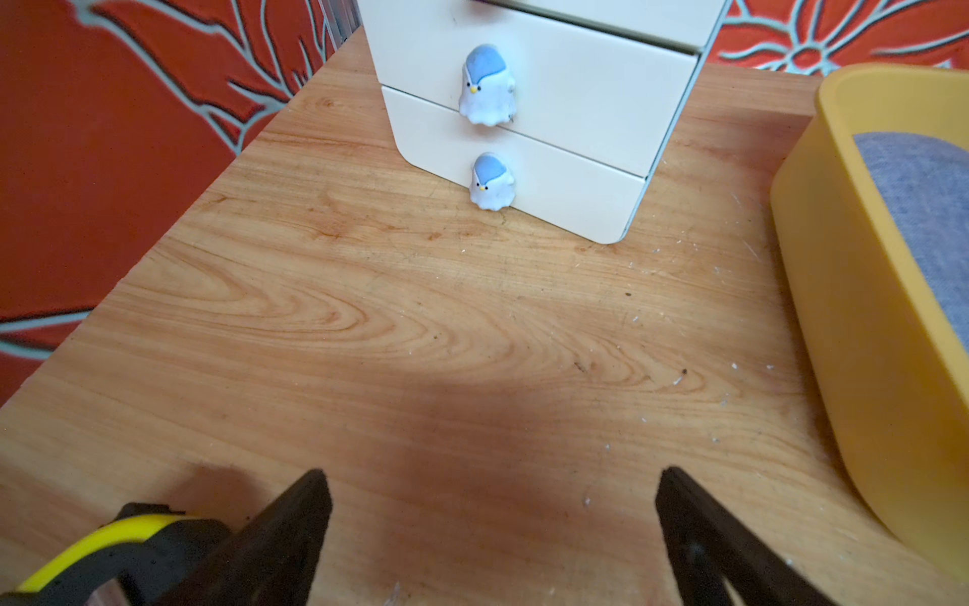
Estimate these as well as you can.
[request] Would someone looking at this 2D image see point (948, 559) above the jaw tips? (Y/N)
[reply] N.
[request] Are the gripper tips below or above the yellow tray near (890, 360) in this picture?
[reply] Below.
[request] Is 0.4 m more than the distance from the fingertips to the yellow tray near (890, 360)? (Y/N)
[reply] Y.
